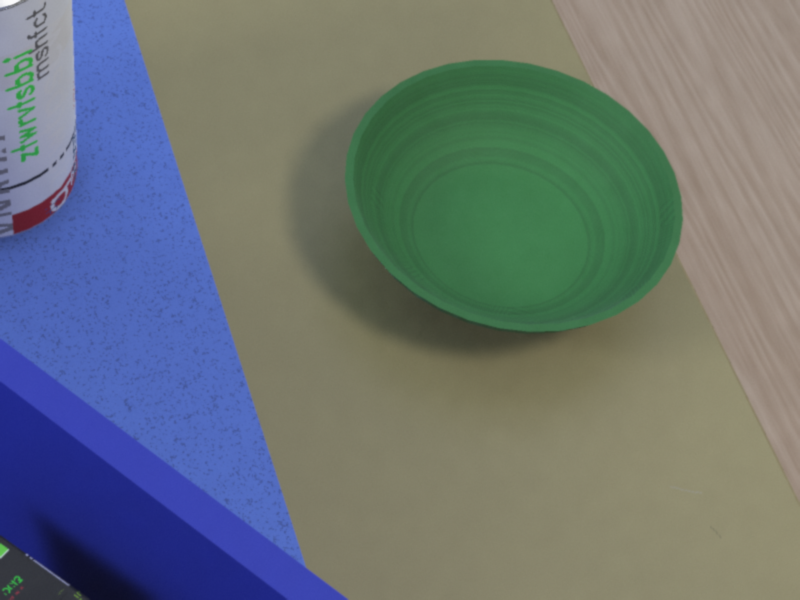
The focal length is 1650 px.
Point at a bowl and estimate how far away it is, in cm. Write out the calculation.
Position in the image: (513, 196)
Opposite edges: (354, 133), (672, 260)
Size in pixels = √((672 − 354)² + (260 − 133)²) = 342 px
Physical size ≈ 12.3 cm
Distance = focal length × physical size ÷ size in pixels = 1650 × 12.3 ÷ 342 = 59.3 cm
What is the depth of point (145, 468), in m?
0.412
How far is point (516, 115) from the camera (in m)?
0.635
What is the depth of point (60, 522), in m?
0.461
